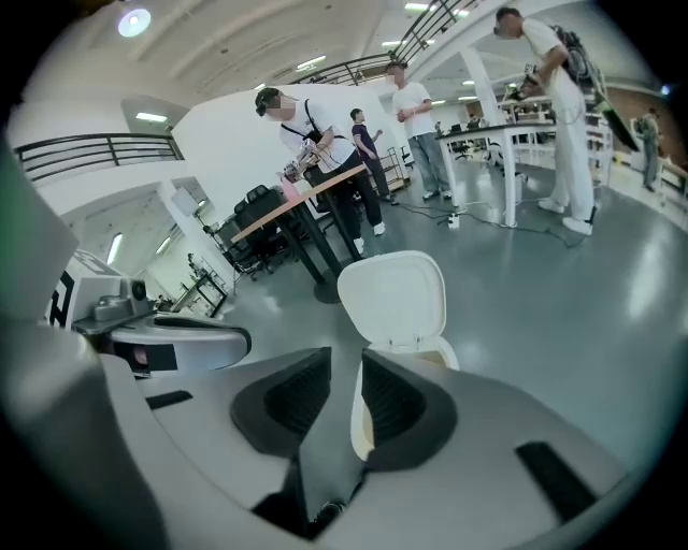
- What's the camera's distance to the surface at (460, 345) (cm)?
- About 58.6 cm.
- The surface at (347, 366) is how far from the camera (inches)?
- About 29.8 in.
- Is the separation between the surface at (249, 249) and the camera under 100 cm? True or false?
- False.
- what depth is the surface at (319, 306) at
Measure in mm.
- About 1200 mm.
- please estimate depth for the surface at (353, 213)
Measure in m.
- About 1.469 m.
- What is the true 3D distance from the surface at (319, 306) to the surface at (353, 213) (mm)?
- About 903 mm.
